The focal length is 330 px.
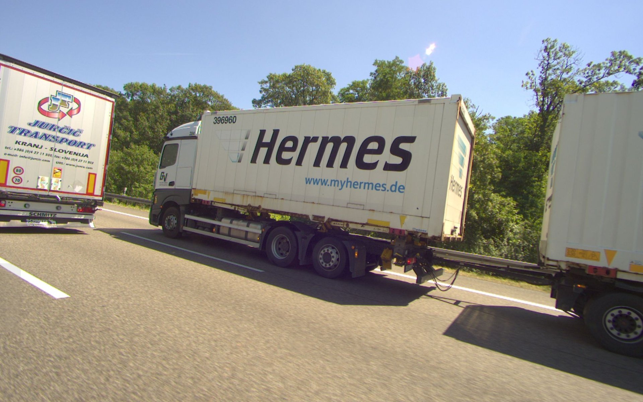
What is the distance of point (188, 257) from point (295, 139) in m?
3.76

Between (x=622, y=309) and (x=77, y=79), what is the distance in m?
11.6

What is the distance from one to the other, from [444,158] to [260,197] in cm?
466

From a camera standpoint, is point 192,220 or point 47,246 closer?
point 47,246

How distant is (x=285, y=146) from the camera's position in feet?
27.1

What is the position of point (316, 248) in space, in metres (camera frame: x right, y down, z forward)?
(-0.14, 0.88, 7.89)

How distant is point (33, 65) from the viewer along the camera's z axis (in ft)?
23.0

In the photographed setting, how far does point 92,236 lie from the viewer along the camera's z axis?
8663 millimetres

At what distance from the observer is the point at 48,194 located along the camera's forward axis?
290 inches

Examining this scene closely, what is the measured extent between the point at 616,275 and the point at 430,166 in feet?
10.6

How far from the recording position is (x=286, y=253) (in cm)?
813

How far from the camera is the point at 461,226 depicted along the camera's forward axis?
20.0 feet

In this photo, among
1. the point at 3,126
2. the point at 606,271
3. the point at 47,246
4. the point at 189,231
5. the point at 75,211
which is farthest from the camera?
the point at 189,231

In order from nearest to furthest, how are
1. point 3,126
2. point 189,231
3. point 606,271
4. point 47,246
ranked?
1. point 606,271
2. point 3,126
3. point 47,246
4. point 189,231

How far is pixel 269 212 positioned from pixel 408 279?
4.30 meters

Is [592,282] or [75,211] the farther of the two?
[75,211]

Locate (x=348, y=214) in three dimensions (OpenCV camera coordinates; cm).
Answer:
(57, 9, 728)

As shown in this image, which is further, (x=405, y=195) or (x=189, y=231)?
(x=189, y=231)

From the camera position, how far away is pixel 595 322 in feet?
22.3

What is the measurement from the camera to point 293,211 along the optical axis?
26.5 feet

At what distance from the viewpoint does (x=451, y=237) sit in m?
6.37

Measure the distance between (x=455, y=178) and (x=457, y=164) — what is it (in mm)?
255

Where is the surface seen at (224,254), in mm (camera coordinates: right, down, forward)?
(-2691, 1170, 9054)
